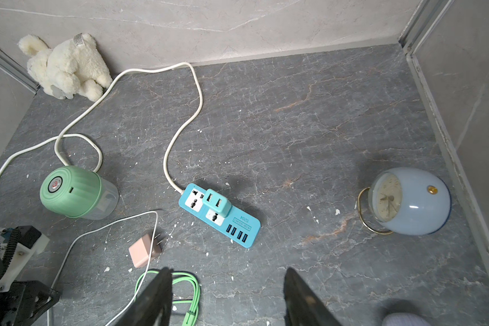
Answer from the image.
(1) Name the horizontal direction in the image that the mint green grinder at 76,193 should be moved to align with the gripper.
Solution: Right.
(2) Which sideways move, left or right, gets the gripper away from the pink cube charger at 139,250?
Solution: Right.
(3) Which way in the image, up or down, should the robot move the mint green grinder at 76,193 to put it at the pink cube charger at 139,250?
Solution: Down.
